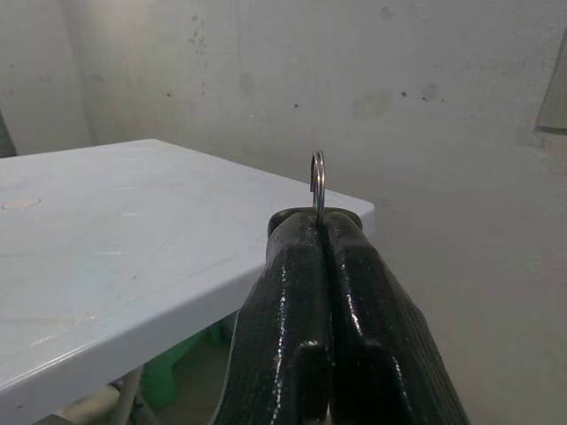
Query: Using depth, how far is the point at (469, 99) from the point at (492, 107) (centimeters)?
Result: 3.3 centimeters
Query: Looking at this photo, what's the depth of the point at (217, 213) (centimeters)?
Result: 52.9 centimeters
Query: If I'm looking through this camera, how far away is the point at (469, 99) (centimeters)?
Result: 51.4 centimeters
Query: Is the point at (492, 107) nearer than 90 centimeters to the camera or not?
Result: yes
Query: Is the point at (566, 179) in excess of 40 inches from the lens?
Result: no
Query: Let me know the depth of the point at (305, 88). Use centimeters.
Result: 74.8 centimeters
